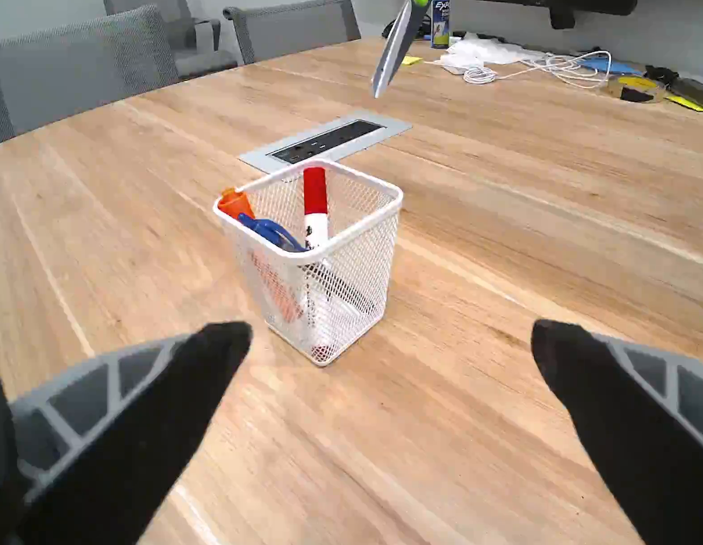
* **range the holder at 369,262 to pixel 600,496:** 0.191 m
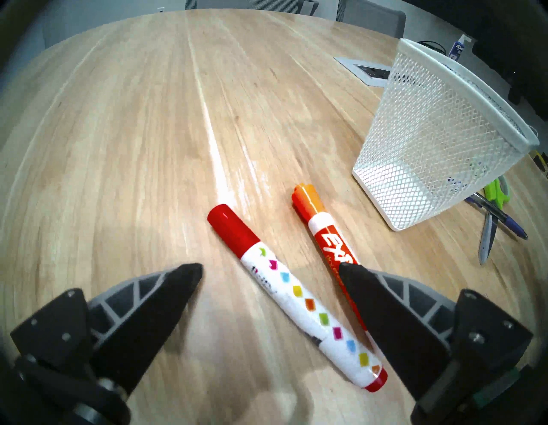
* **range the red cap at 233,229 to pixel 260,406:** 0.094 m
